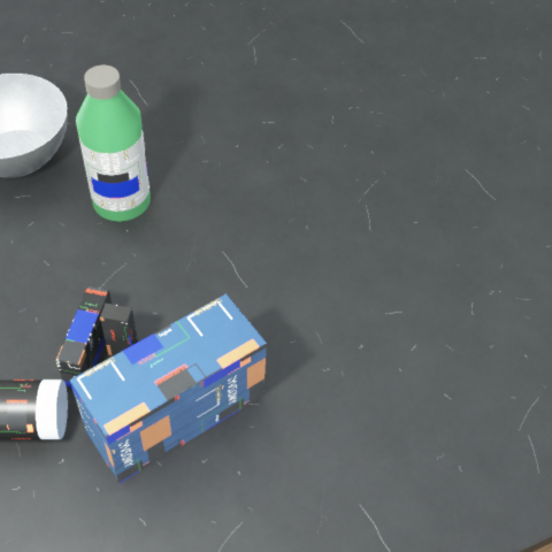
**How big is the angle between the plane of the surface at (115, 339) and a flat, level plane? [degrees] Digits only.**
90

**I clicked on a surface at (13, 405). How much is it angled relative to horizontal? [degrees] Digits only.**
20

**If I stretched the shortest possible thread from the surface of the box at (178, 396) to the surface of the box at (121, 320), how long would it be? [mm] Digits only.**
37

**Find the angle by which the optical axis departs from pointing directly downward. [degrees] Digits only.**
37

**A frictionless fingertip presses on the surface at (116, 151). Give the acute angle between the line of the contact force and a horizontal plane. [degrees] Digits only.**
0

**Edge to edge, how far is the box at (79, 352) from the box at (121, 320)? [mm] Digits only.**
7

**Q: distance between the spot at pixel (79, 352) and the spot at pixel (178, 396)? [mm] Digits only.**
112

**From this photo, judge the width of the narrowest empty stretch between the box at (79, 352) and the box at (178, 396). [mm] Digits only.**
33

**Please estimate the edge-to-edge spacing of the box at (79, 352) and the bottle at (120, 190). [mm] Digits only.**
111

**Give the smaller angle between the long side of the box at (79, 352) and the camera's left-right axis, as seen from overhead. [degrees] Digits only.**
78

